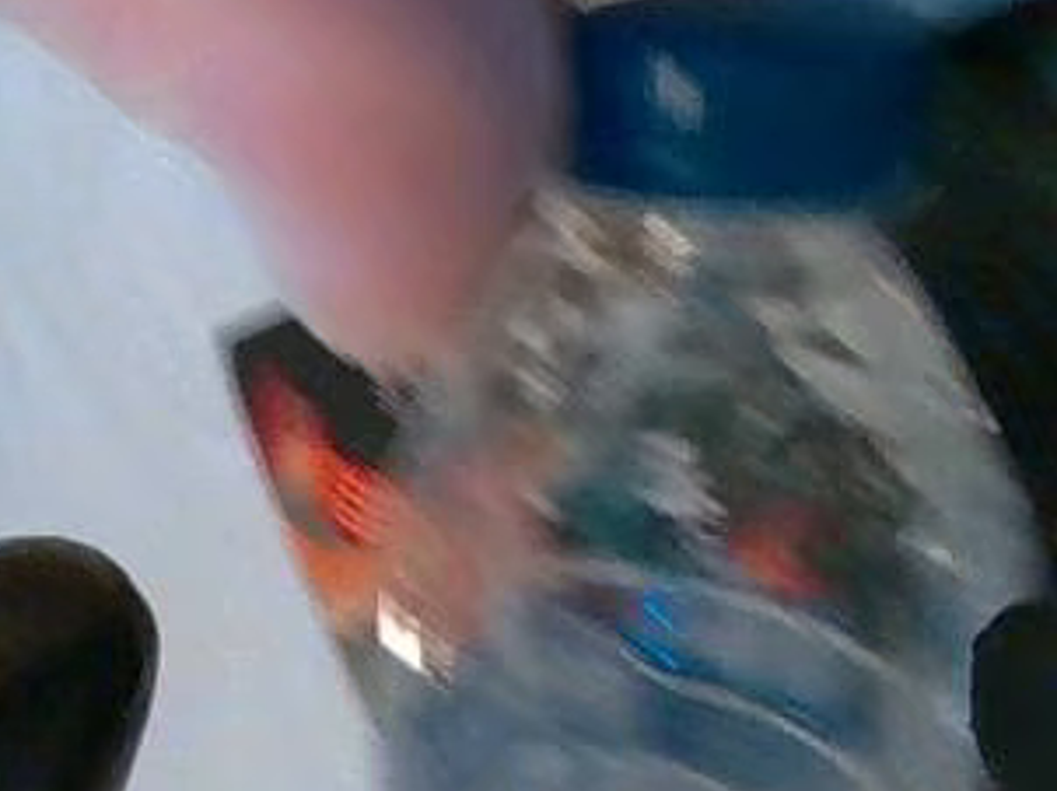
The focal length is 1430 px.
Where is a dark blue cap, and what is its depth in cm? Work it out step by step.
Location: (747, 96)
Endpoints: (575, 99), (918, 99)
Size in pixels = 918 - 575 = 343 px
Real size ≈ 2.5 cm
Distance = focal length × real size / size in pixels = 1430 × 2.5 / 343 = 10.4 cm
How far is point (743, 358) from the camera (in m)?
0.107
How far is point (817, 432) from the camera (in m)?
0.109
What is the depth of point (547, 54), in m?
0.098
